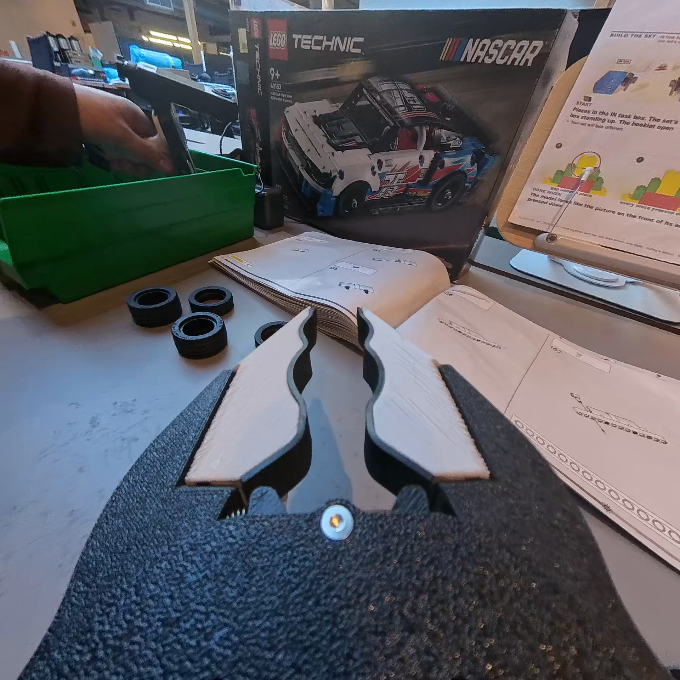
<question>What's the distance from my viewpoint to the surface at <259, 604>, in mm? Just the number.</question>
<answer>42</answer>
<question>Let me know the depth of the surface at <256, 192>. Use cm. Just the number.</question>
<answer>46.2</answer>
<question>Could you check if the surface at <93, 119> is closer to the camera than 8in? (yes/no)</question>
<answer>no</answer>
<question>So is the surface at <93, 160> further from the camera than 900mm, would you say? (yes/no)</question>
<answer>no</answer>
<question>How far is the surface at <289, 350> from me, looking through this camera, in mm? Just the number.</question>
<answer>104</answer>
